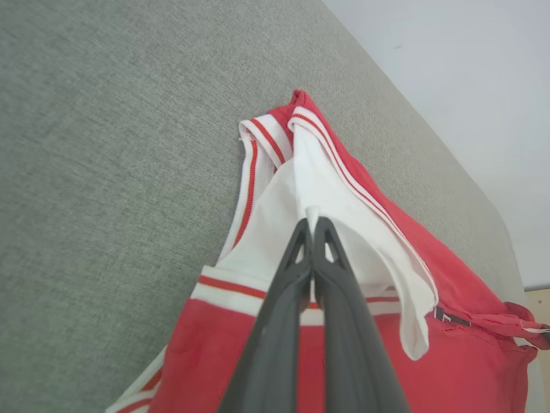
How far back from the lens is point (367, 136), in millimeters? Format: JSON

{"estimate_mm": 262}

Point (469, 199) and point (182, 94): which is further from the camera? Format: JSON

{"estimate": "point (469, 199)"}

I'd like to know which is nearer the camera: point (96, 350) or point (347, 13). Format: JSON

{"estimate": "point (96, 350)"}

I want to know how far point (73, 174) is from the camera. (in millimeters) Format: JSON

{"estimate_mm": 123}

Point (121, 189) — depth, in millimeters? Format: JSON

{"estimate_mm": 131}

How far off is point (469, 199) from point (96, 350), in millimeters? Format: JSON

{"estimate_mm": 493}

